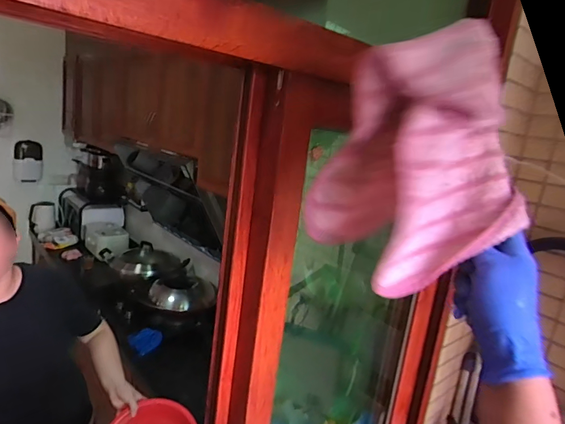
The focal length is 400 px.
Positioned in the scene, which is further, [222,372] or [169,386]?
[169,386]

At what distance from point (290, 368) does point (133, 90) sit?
1846 millimetres

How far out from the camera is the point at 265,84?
488 mm

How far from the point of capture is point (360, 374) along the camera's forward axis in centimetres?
111.2

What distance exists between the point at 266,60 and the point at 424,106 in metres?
0.21

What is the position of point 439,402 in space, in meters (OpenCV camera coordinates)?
(0.411, 0.499, 1.055)

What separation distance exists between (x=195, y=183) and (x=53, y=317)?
78.8 cm

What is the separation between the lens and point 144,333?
1.92m

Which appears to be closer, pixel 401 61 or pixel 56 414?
pixel 401 61

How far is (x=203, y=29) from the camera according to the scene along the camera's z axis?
36.7 centimetres

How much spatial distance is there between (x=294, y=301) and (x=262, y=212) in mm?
1432

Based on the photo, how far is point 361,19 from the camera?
45.42 inches

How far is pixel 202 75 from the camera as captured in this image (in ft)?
5.79

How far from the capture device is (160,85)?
2020 millimetres

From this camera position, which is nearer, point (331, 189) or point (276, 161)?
point (331, 189)

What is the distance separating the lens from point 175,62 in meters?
1.91

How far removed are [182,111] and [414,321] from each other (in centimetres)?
151.7

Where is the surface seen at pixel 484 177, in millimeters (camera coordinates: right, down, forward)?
(201, -34, 402)

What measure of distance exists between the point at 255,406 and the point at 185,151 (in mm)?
1572

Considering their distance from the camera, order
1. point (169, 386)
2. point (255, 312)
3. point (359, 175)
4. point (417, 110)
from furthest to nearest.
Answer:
point (169, 386) → point (255, 312) → point (359, 175) → point (417, 110)

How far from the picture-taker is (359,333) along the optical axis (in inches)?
45.33

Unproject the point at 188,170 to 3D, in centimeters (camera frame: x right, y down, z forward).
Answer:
(-43.3, -18.8, 184.9)

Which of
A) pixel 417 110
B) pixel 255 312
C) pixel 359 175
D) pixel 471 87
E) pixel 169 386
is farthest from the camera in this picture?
pixel 169 386
